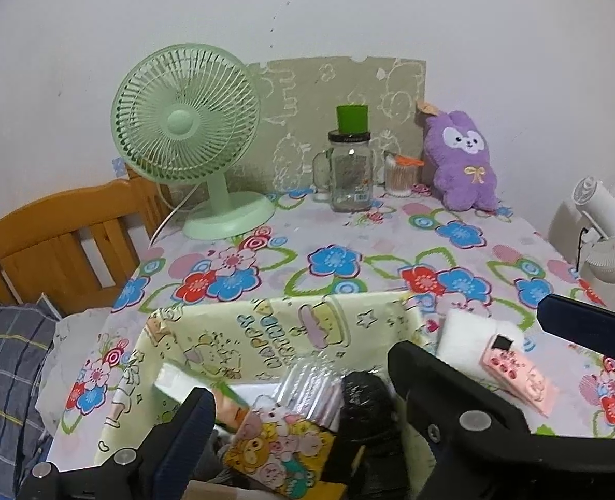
farther item, the pink card seen at [520, 379] vs the spot at [86, 305]:
spot at [86, 305]
measured depth of the open fabric box seen at [292, 327] (inches):
9
viewer distance to the spot at [410, 441] (inches):
6
depth of the spot at [438, 185] (inches):
22
